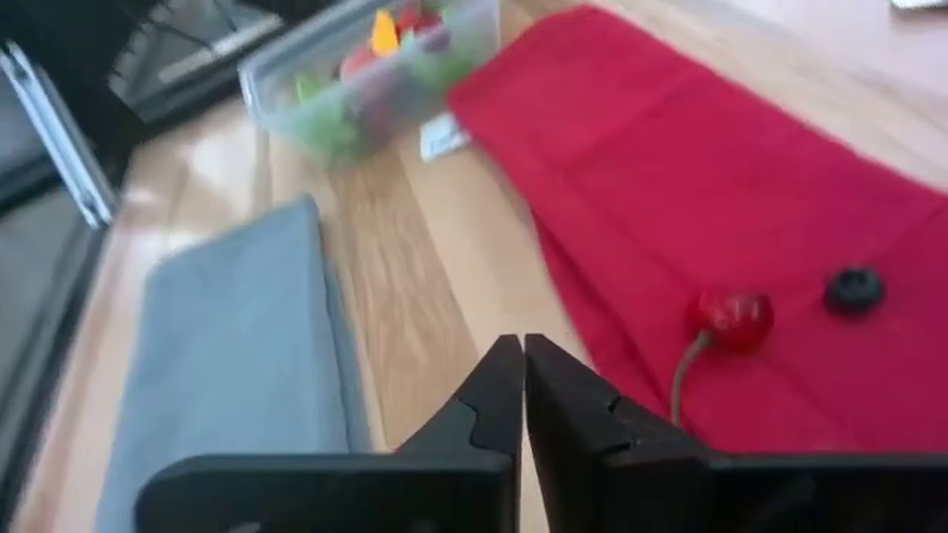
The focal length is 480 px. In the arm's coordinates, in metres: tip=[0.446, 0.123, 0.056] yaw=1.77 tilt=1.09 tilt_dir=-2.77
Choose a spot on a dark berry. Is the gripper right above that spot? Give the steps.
Dark berry: at (852, 289)
Spot straight below the gripper: (570, 444)
Gap right in the image ≈ 0.095 m
Gap up in the image ≈ 0.036 m
Image right, in the arm's axes = (cos(yaw), sin(yaw)) = (cos(1.77), sin(1.77)) = (-0.198, 0.980)
Image up, in the arm's axes = (-sin(yaw), cos(yaw)) = (-0.980, -0.198)
Move = gap right * image right + gap up * image up = 0.095 * (-0.198, 0.980) + 0.036 * (-0.980, -0.198) = (-0.054, 0.086) m
Goal = tip + move = (0.446, 0.123) + (-0.054, 0.086) = (0.392, 0.209) m
Length of the move = sqrt((-0.054)^2 + 0.086^2) = 0.102 m
Lined up (within 0.02 m)? 0.102 >= 0.02, so no
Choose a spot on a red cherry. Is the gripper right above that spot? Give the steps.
Red cherry: at (732, 314)
Spot straight below the gripper: (570, 444)
Gap right in the image ≈ 0.057 m
Gap up in the image ≈ 0.029 m
Image right, in the arm's axes = (cos(yaw), sin(yaw)) = (cos(1.77), sin(1.77)) = (-0.198, 0.980)
Image up, in the arm's axes = (-sin(yaw), cos(yaw)) = (-0.980, -0.198)
Move = gap right * image right + gap up * image up = 0.057 * (-0.198, 0.980) + 0.029 * (-0.980, -0.198) = (-0.040, 0.050) m
Goal = tip + move = (0.446, 0.123) + (-0.040, 0.050) = (0.406, 0.173) m
Length of the move = sqrt((-0.040)^2 + 0.050^2) = 0.064 m
Lined up (within 0.02 m)? 0.064 >= 0.02, so no
